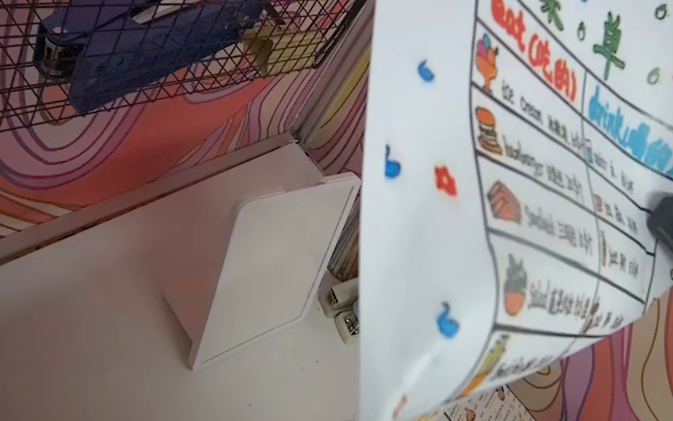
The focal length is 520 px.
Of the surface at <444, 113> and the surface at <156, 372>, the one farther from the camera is the surface at <156, 372>.
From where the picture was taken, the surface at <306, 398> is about 64.7 cm away.
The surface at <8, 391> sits 50.7 cm from the camera.
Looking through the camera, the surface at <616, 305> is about 18.8 cm away.
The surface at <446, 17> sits 11.5 cm from the camera.
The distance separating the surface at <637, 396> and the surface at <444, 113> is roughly 82.7 cm.
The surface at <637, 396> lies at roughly 77.1 cm from the camera.
